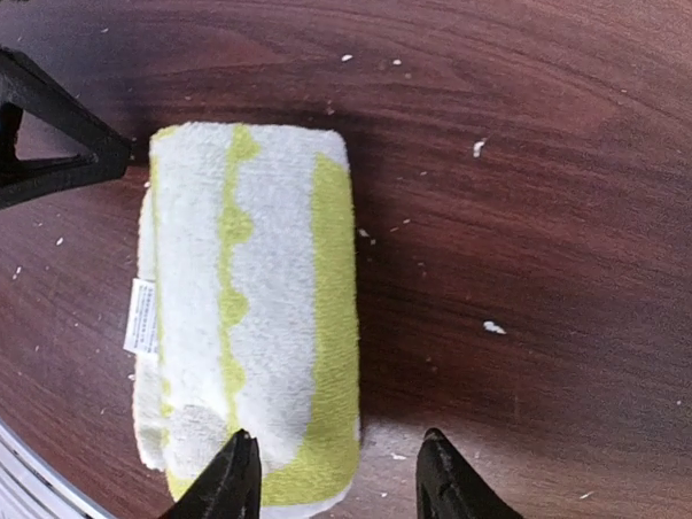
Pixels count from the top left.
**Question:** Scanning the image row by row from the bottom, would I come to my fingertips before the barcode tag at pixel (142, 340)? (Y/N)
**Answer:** Y

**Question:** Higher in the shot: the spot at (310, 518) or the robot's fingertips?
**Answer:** the robot's fingertips

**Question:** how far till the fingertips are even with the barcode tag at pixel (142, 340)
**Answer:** ~5.0 centimeters

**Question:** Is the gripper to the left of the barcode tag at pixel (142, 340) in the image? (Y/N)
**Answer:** N

